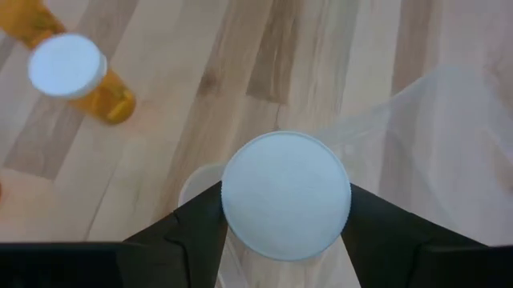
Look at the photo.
Question: Imagine arms parked at each side of the frame. Which arm, left or right, would need to stretch more to reach the bottle located at 97,92?
Answer: right

Question: Suppose I mirror this picture across its horizontal axis. Would the white cap located at 68,61 then appear on the left or right?
Answer: left

Question: To grab the bottle located at 97,92, should the operator jog the gripper to the right or left, as seen in the camera image?
Answer: left

